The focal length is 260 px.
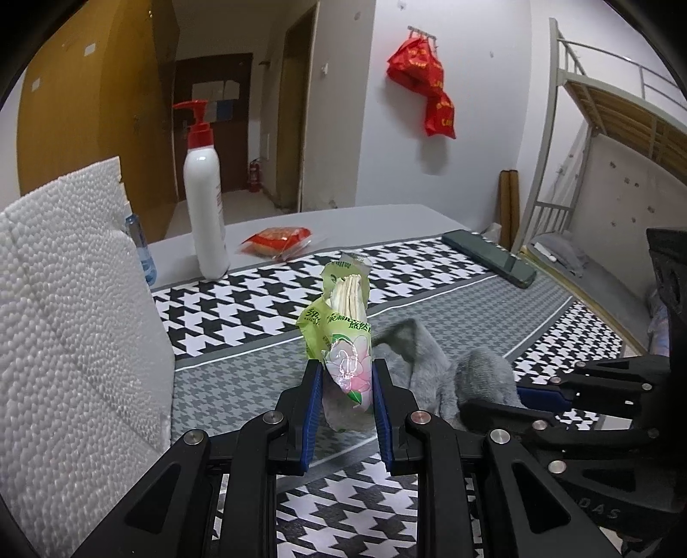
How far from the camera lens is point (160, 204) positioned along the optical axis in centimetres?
195.3

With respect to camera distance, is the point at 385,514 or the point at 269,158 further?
the point at 269,158

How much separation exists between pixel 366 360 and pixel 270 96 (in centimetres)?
332.0

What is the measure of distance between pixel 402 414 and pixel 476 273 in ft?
1.044

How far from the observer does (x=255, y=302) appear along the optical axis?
9.94 inches

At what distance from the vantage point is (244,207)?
2.741m

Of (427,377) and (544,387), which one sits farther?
(427,377)

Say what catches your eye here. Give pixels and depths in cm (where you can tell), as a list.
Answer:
- pebbly white foam block [73, 322]
- glossy crinkled plastic tissue pack [346, 344]: 11.4 cm

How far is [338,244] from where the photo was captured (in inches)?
14.54

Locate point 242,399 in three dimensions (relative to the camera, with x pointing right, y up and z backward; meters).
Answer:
(-0.072, -0.071, -0.166)

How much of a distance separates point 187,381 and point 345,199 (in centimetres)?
141.9

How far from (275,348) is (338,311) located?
101 millimetres

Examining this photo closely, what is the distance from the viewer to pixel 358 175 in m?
1.258

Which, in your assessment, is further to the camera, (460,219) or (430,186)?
(460,219)

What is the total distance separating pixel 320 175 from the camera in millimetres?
1650

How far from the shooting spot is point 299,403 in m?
0.089

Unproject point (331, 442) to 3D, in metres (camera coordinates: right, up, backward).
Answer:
(-0.009, -0.090, -0.149)

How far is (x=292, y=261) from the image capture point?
0.321 m
